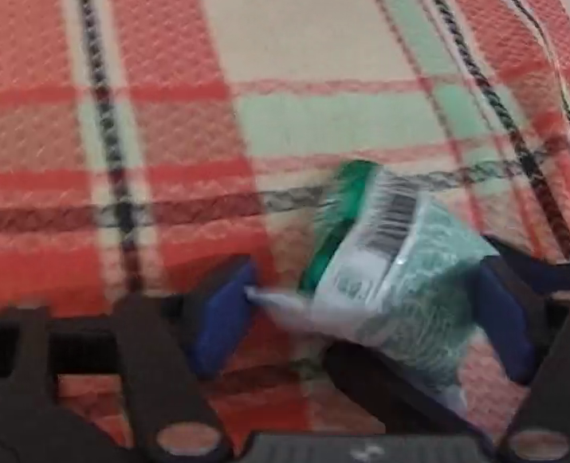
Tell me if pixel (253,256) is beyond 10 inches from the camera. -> no
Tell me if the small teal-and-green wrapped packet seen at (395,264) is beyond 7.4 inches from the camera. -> no
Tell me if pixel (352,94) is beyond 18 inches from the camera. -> no
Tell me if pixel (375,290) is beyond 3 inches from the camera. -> yes
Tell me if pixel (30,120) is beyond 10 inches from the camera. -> no
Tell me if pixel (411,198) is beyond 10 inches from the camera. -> no
